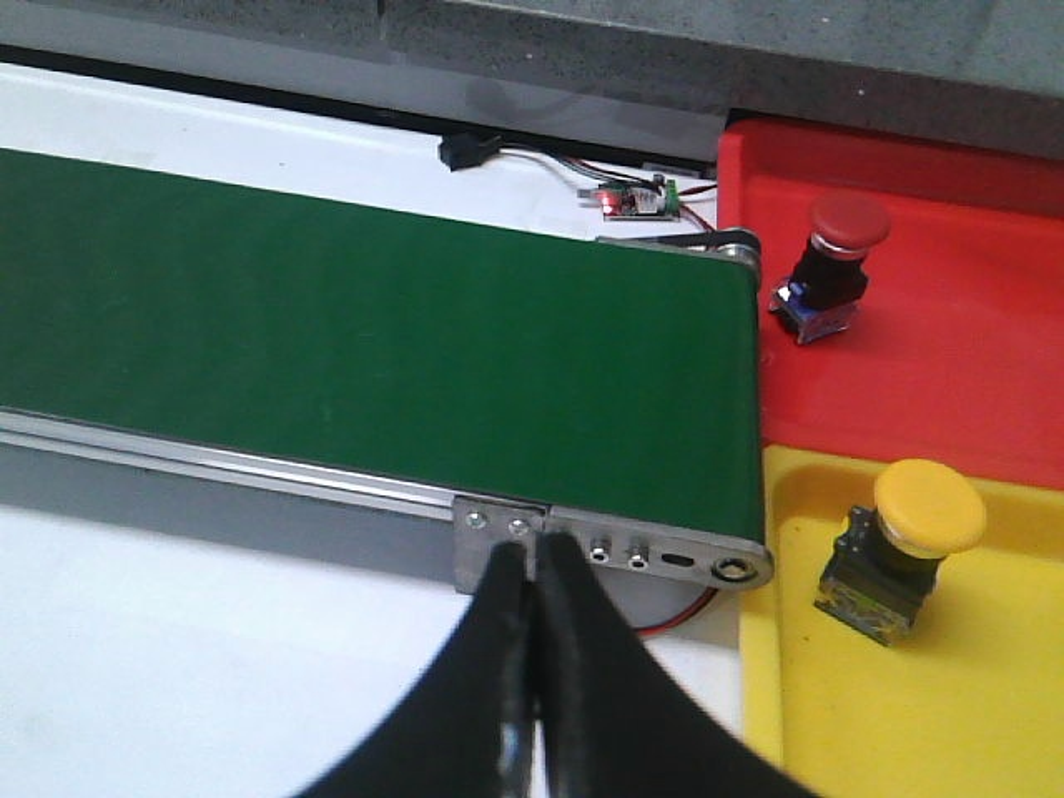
**Question:** Image-space vertical direction needed to move the red button at (852, 220) onto the yellow button at (933, 511): up or down?
**Answer:** Down

**Question:** The yellow button at (933, 511) stays where it is. Does the yellow tray at (955, 710) need to move up or down in the image to get there?
**Answer:** Up

**Question:** On the screen, which way vertically is the red button at (852, 220) from the red tray at (948, 364)? Up or down?
**Answer:** Up

**Question:** Quick check: is the red button at (852, 220) less than 3 inches wide? Reply YES or NO.
**Answer:** YES

